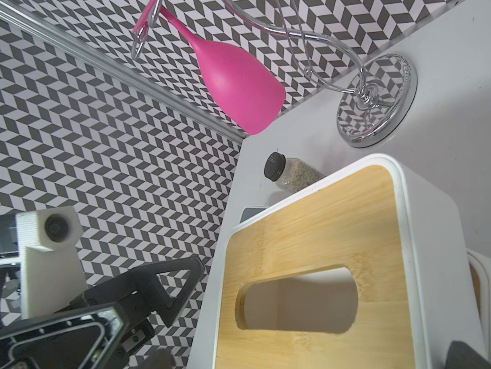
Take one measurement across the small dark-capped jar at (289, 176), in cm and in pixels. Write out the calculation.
True size ≈ 5.4 cm
Edge pixels: (282, 189), (300, 160)
Size in the image = √((300 − 282)² + (189 − 160)²) = 34 px
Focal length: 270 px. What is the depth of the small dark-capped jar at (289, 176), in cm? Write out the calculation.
Distance from the camera = focal length × true size ÷ size in the image = 270 × 5.4 ÷ 34 = 42.9 cm
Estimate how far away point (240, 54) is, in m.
0.353
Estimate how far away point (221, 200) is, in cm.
90.0
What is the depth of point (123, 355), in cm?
22.1
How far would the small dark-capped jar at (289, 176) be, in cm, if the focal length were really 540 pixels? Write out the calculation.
Distance from the camera = focal length × true size ÷ size in the image = 540 × 5.4 ÷ 34 = 85.8 cm
